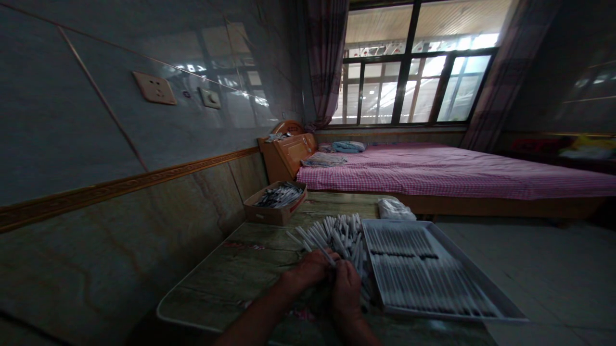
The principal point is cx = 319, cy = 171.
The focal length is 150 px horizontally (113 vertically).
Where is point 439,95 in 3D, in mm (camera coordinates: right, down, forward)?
(1880, -1570, 2372)

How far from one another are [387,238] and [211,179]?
0.75 meters

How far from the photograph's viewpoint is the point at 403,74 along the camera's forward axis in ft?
6.85

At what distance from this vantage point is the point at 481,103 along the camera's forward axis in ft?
7.16

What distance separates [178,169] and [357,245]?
26.54 inches

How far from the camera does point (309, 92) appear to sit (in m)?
2.35

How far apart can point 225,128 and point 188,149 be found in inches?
9.90

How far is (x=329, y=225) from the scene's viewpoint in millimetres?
570

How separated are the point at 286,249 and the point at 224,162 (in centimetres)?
57.3

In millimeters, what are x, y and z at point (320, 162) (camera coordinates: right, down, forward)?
(5, -94, 1323)

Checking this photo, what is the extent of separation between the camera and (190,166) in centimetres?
55.8

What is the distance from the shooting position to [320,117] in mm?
2396

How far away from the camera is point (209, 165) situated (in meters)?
0.64

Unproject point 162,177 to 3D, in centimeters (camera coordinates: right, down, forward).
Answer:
(-49.1, 2.6, 47.1)

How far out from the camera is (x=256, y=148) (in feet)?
3.32

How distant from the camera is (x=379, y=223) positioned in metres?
0.58
